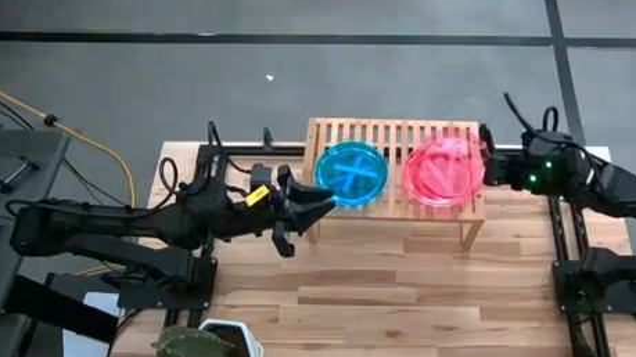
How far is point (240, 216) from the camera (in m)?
0.719
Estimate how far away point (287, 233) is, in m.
0.697
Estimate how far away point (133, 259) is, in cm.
84.4
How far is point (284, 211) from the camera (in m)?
0.707
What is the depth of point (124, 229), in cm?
70.8
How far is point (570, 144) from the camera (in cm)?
69.1
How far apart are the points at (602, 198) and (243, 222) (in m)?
0.576
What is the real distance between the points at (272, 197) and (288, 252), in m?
0.105
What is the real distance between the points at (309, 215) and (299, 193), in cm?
4.8
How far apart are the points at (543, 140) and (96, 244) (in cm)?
80.1
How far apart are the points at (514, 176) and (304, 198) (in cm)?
39.0
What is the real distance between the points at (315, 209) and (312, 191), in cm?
4.1
